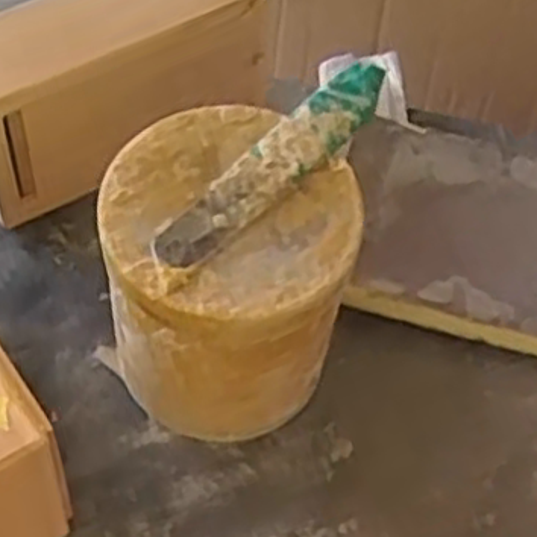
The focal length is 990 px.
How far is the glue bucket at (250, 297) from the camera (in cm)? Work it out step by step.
Opposite edges: (231, 103), (229, 443)
Physical size: about 12.0 cm
Apparent size = sqrt((231 - 229)^2 + (443 - 103)^2) = 340 px
Distance from the camera = focal length * physical size / apparent size = 990 * 12.0 / 340 = 34.9 cm
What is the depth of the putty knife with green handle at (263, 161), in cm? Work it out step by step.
Opposite edges: (161, 264), (384, 69)
Physical size: about 9.6 cm
Apparent size = sqrt((384 - 161)^2 + (264 - 69)^2) = 296 px
Distance from the camera = focal length * physical size / apparent size = 990 * 9.6 / 296 = 32.1 cm
